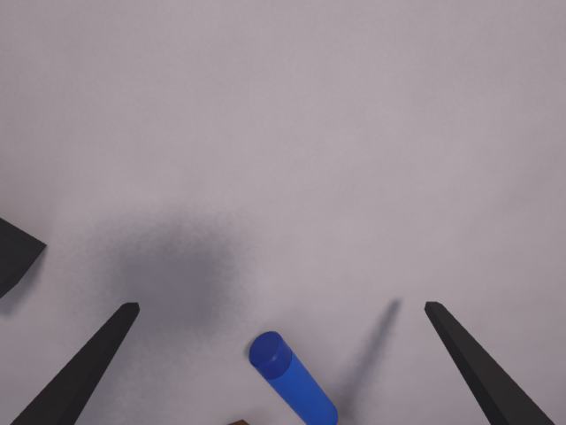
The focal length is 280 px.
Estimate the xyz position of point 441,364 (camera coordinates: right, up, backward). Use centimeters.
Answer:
(8.0, -7.7, -14.4)

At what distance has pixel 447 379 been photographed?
0.495 ft

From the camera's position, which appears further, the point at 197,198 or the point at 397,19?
the point at 197,198

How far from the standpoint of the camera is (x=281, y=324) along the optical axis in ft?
0.419

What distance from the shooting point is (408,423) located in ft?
0.564

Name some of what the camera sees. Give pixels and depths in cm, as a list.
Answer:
- marker (291, 380): 12.2 cm

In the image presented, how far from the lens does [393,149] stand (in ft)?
0.296

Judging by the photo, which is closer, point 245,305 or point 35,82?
point 35,82

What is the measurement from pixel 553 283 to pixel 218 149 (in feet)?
0.477

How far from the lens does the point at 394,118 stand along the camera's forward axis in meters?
0.086

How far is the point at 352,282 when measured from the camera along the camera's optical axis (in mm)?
117

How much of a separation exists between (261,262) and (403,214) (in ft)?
0.182

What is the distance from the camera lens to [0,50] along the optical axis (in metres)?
0.075

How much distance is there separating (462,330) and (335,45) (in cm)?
9.2

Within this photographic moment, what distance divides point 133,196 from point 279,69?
0.205 feet

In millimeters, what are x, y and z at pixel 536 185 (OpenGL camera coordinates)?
(87, 9, -97)

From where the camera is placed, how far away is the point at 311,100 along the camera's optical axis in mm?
83

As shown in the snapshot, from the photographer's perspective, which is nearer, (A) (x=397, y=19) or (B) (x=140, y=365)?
(A) (x=397, y=19)
